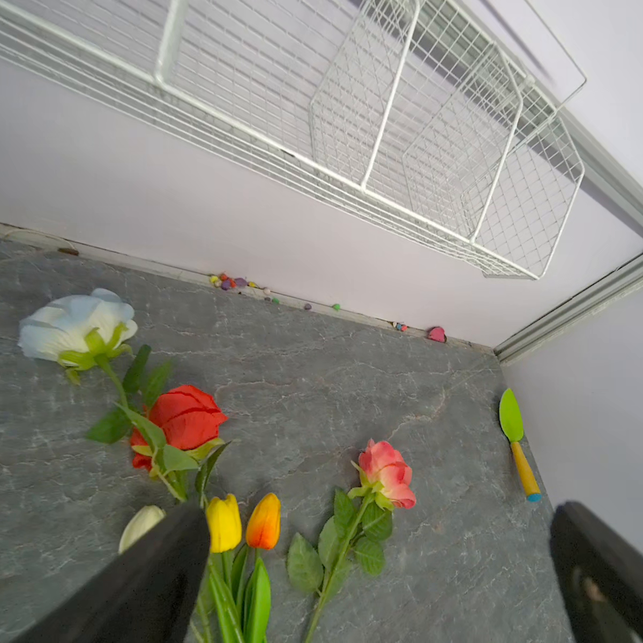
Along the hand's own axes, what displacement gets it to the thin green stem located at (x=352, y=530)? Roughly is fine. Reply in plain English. 2cm to the left, 30cm down and 20cm forward.
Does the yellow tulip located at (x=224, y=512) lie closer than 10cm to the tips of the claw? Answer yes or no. no
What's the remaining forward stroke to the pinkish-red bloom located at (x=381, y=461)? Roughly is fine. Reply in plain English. 26cm more.
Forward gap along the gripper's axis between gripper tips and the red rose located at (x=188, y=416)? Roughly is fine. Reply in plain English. About 20cm along the axis.
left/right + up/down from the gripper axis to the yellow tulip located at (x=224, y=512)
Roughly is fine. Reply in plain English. Move the gripper 14cm to the left and 21cm down.
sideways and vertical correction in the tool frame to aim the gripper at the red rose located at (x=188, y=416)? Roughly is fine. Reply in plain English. The alignment correction needed for the red rose located at (x=188, y=416) in the gripper's frame is 18cm to the left and 14cm down.
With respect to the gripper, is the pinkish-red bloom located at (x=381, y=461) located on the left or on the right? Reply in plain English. Right for the pinkish-red bloom located at (x=381, y=461).
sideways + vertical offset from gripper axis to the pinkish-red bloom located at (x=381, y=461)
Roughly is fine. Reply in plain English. It's 1cm to the right and 26cm down.
